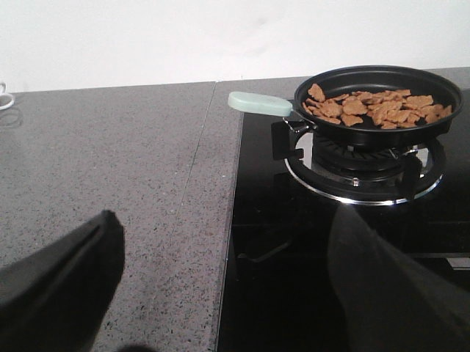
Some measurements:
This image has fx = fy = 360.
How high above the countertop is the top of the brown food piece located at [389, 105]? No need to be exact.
about 8 cm
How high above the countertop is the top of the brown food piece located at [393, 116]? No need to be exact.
about 8 cm
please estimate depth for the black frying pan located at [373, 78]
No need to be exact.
about 45 cm
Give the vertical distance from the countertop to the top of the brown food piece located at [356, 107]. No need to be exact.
about 8 cm
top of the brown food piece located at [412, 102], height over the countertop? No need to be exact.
about 8 cm
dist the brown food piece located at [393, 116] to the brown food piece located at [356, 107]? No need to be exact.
about 4 cm
